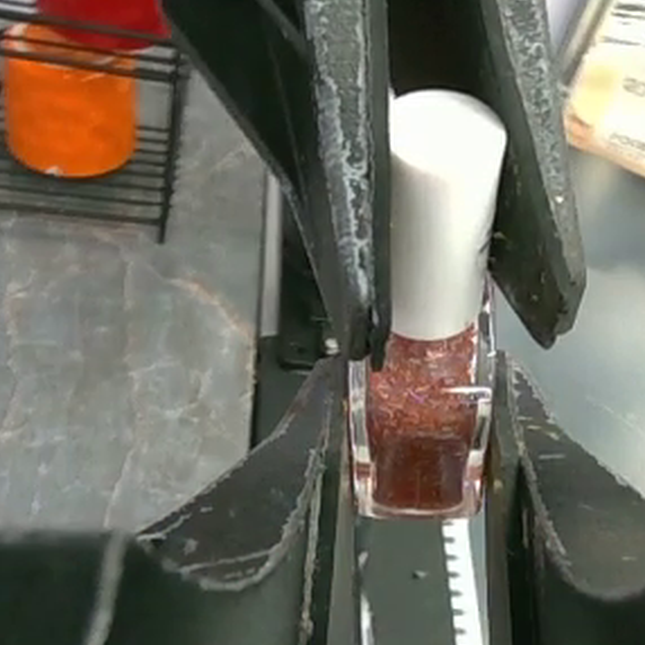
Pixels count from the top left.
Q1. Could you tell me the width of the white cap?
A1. 1.3 cm

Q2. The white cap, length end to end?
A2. 3.3 cm

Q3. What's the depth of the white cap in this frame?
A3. 10.6 cm

